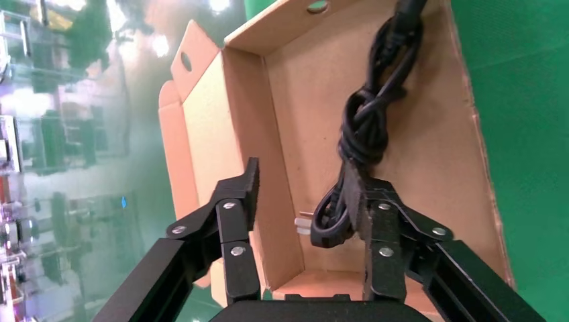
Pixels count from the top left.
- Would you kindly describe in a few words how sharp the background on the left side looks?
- Blurry and out of focus
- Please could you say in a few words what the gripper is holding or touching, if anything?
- Apparently touching a bundled black cable
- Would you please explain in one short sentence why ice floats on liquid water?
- Ice floats because it is less dense than liquid water.
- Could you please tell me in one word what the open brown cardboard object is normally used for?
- Packaging
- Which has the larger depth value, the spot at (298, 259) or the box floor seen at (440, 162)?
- The spot at (298, 259).
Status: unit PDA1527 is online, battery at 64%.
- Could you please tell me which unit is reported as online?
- Unit PDA1527
